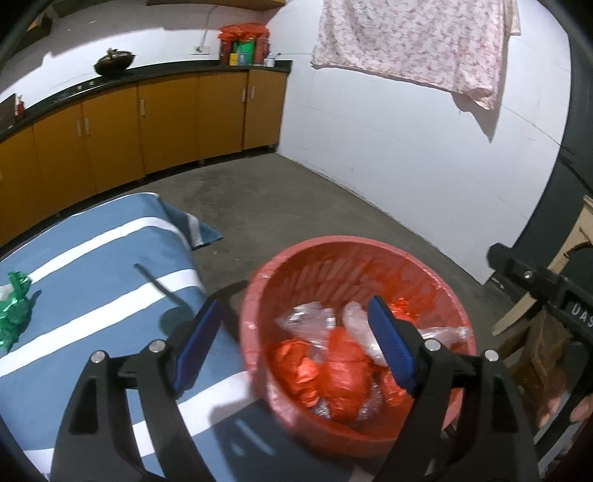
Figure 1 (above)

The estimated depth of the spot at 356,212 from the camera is 1.351 meters.
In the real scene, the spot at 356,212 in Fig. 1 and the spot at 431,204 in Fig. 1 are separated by 0.466 meters, point to point.
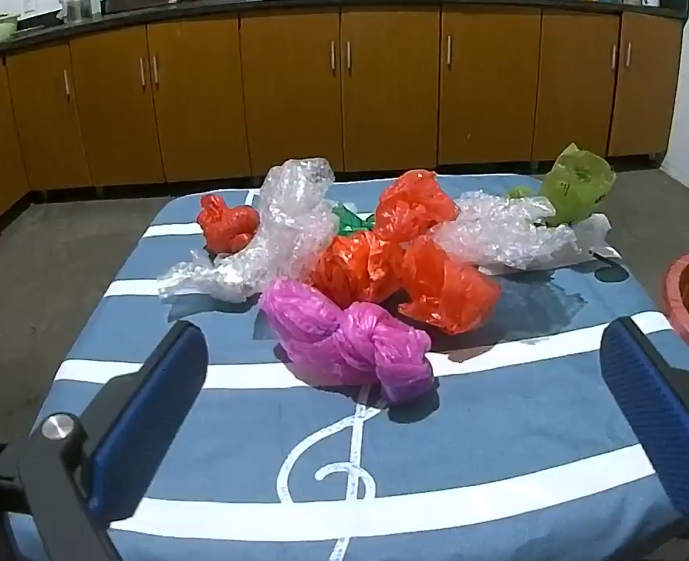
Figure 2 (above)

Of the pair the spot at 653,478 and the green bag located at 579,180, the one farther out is the green bag located at 579,180.
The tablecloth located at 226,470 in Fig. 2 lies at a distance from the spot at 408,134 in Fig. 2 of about 1.675 meters.
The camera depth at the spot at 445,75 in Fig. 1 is 0.723 meters.
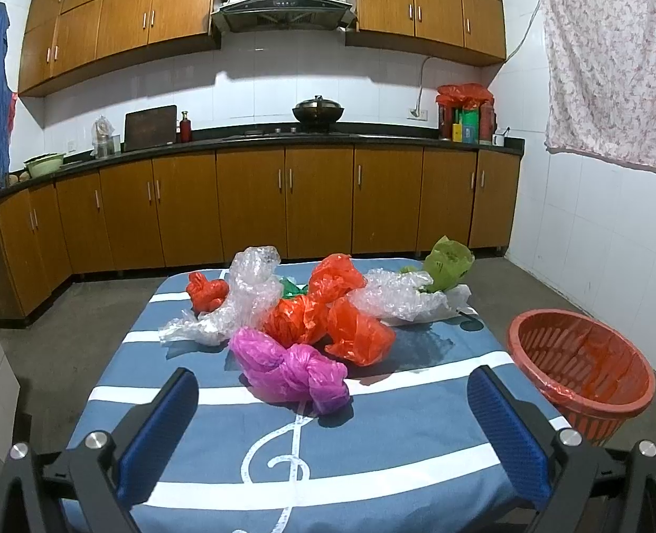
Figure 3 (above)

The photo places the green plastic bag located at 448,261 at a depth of 0.453 meters.
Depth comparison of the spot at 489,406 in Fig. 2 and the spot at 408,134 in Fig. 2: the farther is the spot at 408,134 in Fig. 2.
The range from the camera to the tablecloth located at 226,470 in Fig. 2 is 0.289 meters.
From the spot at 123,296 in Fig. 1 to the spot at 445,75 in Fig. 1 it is 1.409 meters.
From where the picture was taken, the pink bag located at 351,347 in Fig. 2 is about 0.323 meters away.
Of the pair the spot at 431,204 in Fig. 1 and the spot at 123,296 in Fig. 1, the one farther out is the spot at 431,204 in Fig. 1.
